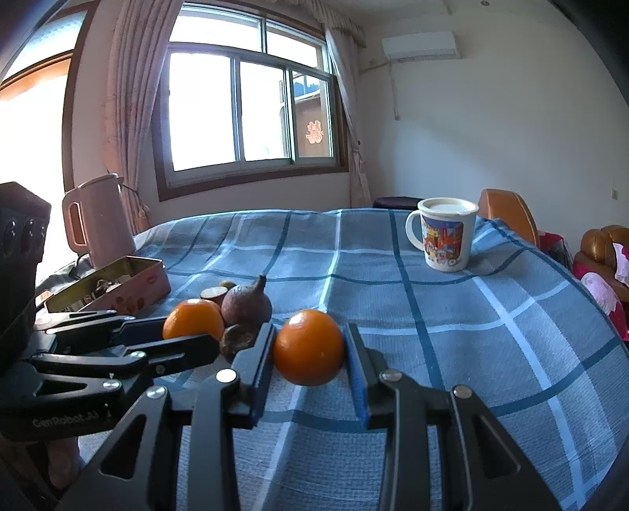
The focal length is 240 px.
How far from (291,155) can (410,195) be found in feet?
4.368

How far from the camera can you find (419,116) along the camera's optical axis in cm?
189.9

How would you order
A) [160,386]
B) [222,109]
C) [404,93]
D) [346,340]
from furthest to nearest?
[404,93]
[222,109]
[346,340]
[160,386]

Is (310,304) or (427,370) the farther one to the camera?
(310,304)

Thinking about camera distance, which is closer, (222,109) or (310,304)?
(310,304)

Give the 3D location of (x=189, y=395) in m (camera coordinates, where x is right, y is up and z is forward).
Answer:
(-0.042, -0.045, 0.070)

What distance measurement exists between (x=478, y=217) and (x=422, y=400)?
0.465m

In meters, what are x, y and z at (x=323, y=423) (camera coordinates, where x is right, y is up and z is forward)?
(0.011, -0.102, 0.135)

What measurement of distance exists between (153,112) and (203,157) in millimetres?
484

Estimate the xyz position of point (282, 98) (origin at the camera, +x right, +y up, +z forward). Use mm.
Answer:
(-206, 1451, 1671)

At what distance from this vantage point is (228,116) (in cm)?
138.4

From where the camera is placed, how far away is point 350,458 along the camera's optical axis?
109 mm

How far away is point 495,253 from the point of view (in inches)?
11.31

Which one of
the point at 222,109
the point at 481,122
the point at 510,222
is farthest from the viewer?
the point at 481,122

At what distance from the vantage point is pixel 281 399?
155mm

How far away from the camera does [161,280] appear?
1.007ft

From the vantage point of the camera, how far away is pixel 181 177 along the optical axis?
1229 mm

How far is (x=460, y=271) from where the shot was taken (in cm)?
31.4

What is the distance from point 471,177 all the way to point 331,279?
7.647 ft

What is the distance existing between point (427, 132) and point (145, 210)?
8.151ft

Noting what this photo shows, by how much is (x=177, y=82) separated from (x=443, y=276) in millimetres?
1709

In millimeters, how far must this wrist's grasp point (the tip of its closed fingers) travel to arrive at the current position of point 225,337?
96

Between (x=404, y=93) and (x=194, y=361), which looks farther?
(x=404, y=93)

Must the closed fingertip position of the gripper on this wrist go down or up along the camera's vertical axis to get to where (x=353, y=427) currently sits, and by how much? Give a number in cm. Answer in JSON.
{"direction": "down", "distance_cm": 6.7}

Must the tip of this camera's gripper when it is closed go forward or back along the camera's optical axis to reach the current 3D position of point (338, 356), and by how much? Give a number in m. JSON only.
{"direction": "back", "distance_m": 0.029}

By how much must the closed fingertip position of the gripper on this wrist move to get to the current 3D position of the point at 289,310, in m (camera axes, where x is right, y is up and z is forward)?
(-0.020, -0.010, 0.134)

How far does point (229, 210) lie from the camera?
1.505 metres
